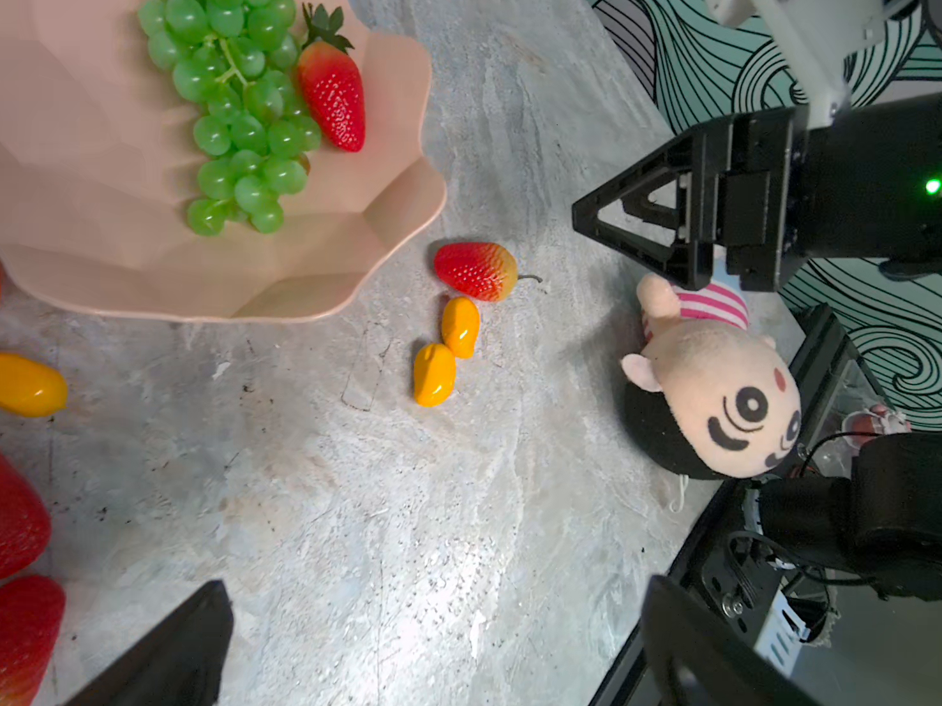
Is the 7.5 cm opening of the gripper too small for the red strawberry @ 330,78? Answer in JSON.
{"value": false}
Direction check: does moving the pink fruit bowl @ 15,102 to the red strawberry @ 330,78 mean going left or right in the image? Answer in JSON.
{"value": "right"}
